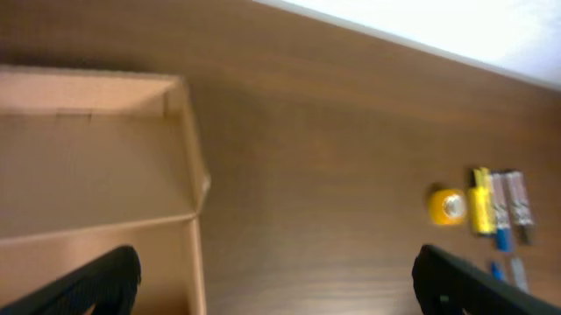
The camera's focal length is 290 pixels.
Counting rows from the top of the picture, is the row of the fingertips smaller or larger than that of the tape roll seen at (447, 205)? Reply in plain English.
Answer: The row number is larger for the fingertips.
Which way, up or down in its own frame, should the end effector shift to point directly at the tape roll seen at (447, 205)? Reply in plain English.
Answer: In the end effector's frame, pointing straight at the tape roll seen at (447, 205) requires the gripper to move down.
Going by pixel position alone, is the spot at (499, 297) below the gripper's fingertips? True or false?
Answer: True.
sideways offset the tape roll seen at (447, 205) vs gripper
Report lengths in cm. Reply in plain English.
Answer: The side offset from the fingertips to the tape roll seen at (447, 205) works out to 26.0 cm to the right.
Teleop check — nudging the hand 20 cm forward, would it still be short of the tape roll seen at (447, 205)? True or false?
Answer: True
